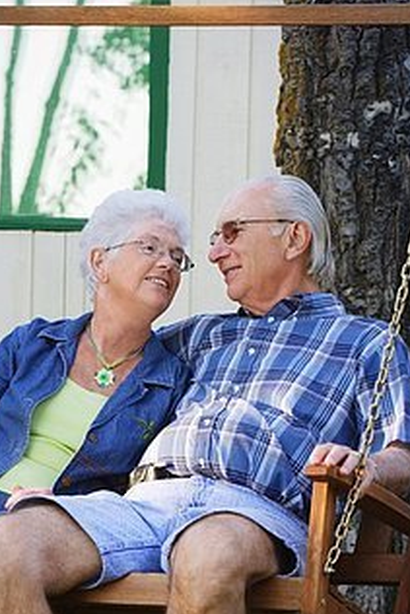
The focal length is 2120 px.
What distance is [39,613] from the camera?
3.57m

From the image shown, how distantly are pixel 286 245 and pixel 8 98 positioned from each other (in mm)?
3355

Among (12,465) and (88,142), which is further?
(88,142)

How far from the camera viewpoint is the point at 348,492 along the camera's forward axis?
3.62 metres

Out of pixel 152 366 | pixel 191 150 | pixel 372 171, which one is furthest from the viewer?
pixel 191 150

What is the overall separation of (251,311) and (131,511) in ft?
2.21

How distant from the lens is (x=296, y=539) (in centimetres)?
378

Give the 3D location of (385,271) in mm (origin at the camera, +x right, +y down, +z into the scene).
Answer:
(453, -90, 5337)

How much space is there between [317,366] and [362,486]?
0.58 meters

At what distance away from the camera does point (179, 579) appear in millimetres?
3535

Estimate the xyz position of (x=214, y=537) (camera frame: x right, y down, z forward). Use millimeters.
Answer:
(16, 388, 3570)

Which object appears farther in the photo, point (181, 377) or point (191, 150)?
point (191, 150)

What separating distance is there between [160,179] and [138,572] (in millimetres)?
3790

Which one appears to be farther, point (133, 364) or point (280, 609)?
point (133, 364)

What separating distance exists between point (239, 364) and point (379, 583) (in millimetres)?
513

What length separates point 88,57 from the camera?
7.46m

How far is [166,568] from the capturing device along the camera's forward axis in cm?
368

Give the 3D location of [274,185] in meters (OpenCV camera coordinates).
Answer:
(0.14, -0.25, 4.40)

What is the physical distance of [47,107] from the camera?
7.49m

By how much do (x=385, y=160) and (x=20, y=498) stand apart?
1.88 meters

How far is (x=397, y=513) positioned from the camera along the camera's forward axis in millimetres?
3726

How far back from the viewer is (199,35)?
738 cm

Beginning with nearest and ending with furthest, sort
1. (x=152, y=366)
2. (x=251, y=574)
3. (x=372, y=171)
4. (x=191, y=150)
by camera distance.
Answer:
1. (x=251, y=574)
2. (x=152, y=366)
3. (x=372, y=171)
4. (x=191, y=150)
